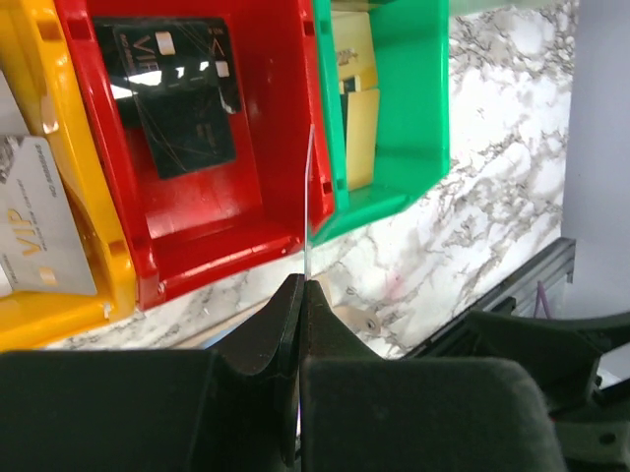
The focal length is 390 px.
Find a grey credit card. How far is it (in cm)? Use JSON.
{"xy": [42, 256], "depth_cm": 20.0}
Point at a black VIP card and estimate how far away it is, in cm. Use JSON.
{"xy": [167, 61], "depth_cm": 22.2}
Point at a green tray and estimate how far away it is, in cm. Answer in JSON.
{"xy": [409, 29], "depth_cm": 28.4}
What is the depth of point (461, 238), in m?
0.486
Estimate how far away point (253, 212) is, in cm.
29.5
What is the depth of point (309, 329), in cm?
9.3
